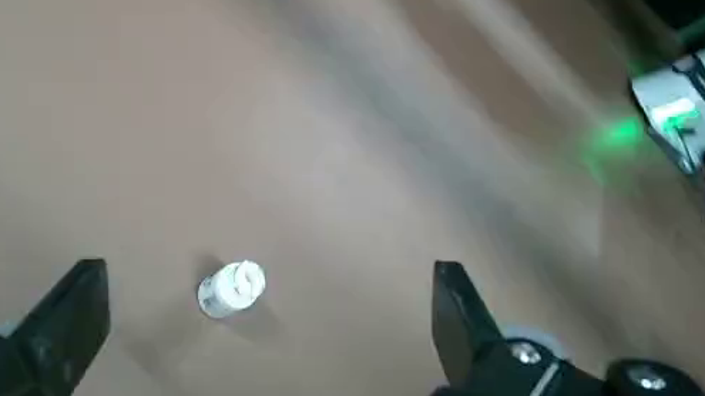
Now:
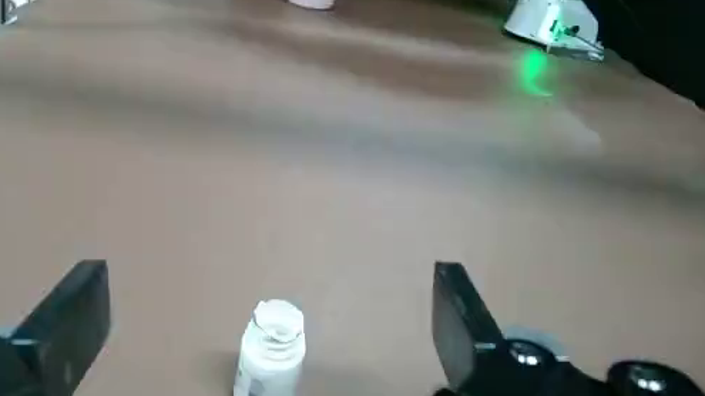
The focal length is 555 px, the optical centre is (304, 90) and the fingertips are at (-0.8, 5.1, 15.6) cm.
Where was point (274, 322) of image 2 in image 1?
[241, 281]
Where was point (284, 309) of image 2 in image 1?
[254, 271]
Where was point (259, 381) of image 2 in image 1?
[217, 298]
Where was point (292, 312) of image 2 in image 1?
[260, 276]
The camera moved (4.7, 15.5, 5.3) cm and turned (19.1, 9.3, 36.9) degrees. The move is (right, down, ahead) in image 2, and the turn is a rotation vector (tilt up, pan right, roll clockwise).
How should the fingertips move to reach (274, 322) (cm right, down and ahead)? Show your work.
Same point in image 1: (241, 281)
Lens distortion: small
Without the rotation = (241, 281) rotated by (-19.1, -9.3, -36.9) degrees = (355, 547)
Disparity in y = 547 - 322 = 225 px
Pixels from centre = 547 - 90 = 457 px
Depth = (focal length * move down - pixels from centre * move ahead) / disparity = (555 * 15.5 - 457 * 5.3) / 225 = (8602.5 - 2422.1) / 225 = 6180.4 / 225 = 27.5 cm
Right of the camera = (x - centre x) * depth / focal length = (274 - 304) * 27.5 / 555 = -1.5 cm
Down from the camera = (y - centre y) * depth / focal length = (322 - 90) * 27.5 / 555 = 11.5 cm
Offset = (right, down, depth) - fingertips = (-1.5, 11.5, 27.5) - (-0.8, 5.1, 15.6) = (-0.7, 6.4, 11.9) cm
Would closing now pinch that exact spot? no
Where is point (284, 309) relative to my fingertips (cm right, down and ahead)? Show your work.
Same point in image 1: (254, 271)
Lens distortion: small
Without the rotation = (254, 271) rotated by (-19.1, -9.3, -36.9) degrees = (360, 524)
Disparity in y = 524 - 309 = 215 px
Pixels from centre = 524 - 90 = 434 px
Depth = (focal length * move down - pixels from centre * move ahead) / disparity = (555 * 15.5 - 434 * 5.3) / 215 = (8602.5 - 2300.2) / 215 = 6302.3 / 215 = 29.3 cm
Right of the camera = (x - centre x) * depth / focal length = (284 - 304) * 29.3 / 555 = -1.1 cm
Down from the camera = (y - centre y) * depth / focal length = (309 - 90) * 29.3 / 555 = 11.6 cm
Offset = (right, down, depth) - fingertips = (-1.1, 11.6, 29.3) - (-0.8, 5.1, 15.6) = (-0.3, 6.5, 13.7) cm
Would closing now pinch that exact spot? no
